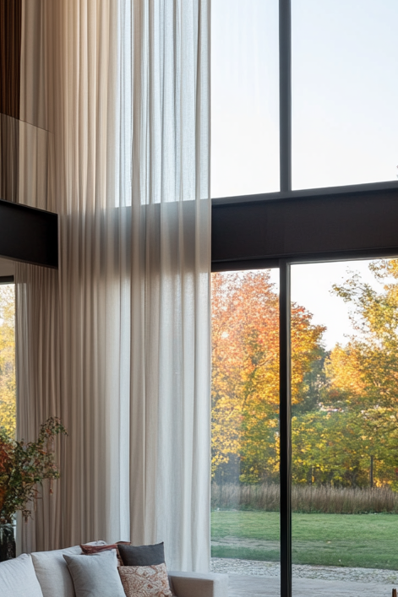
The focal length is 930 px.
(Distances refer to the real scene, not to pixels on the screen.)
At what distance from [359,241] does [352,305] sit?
8.92 feet

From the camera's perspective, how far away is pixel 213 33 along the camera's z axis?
7.87 meters

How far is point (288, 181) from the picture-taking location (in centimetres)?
747

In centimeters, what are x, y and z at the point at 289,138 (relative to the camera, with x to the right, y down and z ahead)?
(70, -123, 751)

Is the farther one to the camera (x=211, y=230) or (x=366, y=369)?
(x=366, y=369)

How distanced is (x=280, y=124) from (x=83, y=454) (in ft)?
10.2

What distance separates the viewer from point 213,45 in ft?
25.8

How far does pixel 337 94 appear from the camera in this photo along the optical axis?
8.08 metres

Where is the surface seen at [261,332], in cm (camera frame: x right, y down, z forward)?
(51, 28, 774)

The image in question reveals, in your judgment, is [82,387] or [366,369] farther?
[366,369]

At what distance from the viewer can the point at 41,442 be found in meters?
7.23

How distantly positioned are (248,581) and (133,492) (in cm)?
125

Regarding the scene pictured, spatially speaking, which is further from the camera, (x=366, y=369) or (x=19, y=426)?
(x=366, y=369)

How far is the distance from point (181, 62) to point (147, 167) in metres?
0.86

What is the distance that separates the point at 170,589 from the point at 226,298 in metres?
2.53

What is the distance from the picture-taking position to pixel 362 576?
1010 centimetres

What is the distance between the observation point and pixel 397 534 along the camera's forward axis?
9.75 metres

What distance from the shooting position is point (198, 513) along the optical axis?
7.31 meters

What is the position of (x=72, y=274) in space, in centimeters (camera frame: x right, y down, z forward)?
(-108, -20, 798)

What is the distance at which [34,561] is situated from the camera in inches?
230

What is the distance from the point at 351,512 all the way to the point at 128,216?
4000mm
